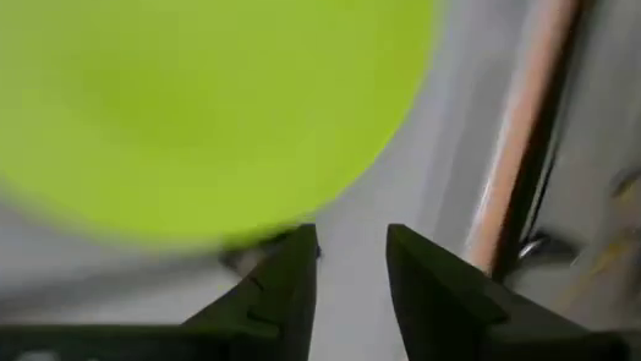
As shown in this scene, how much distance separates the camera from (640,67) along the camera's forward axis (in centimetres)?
35.0

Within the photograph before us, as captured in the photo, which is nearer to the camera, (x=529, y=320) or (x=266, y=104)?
(x=529, y=320)

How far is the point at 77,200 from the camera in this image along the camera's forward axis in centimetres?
15.8

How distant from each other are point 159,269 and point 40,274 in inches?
2.01

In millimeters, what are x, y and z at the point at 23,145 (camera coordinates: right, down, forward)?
(-111, -13, 144)

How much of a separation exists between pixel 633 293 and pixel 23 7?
1.835 feet

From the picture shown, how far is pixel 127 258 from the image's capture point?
0.629ft

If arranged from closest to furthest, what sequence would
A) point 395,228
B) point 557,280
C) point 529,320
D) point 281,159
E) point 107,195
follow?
point 529,320
point 395,228
point 107,195
point 281,159
point 557,280

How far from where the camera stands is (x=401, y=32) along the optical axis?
21.1 cm

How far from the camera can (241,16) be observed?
180mm

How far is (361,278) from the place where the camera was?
0.274 m

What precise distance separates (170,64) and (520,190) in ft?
0.930

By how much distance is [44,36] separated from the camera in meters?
0.141

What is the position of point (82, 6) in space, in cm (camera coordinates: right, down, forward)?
(-9.2, -6.7, 14.8)

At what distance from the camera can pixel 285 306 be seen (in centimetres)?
6.4

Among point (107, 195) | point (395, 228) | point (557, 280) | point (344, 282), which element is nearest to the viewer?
point (395, 228)

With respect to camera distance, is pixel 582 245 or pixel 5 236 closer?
pixel 5 236

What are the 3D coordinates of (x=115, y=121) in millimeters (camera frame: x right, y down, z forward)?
(-85, -25, 161)

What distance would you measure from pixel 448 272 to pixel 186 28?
151 mm

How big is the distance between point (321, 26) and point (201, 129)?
8.0 centimetres

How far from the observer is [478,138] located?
285 millimetres

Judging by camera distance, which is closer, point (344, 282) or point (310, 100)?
point (310, 100)

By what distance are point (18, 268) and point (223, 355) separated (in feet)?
0.607
